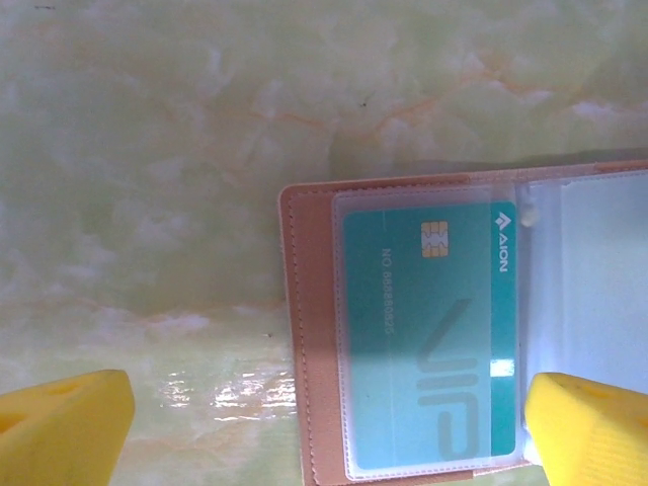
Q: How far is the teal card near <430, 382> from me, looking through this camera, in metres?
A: 0.130 metres.
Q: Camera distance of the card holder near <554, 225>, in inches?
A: 4.8 inches.
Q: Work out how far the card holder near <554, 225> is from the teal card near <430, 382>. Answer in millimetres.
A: 63 millimetres.
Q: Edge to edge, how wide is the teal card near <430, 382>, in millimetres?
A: 55 millimetres.
